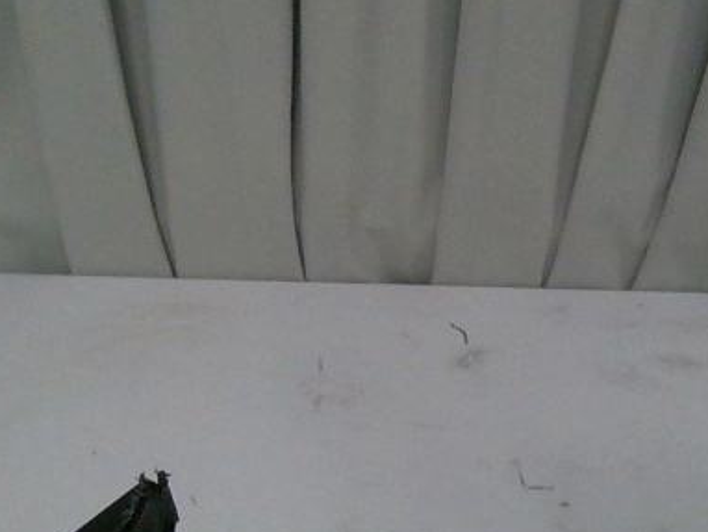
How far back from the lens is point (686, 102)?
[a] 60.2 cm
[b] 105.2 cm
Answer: a
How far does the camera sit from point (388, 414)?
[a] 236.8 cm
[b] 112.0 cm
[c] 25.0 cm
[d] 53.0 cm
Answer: d
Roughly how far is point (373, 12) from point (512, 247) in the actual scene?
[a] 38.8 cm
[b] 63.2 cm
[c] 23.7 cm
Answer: c
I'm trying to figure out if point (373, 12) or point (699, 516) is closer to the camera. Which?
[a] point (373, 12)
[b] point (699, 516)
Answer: b
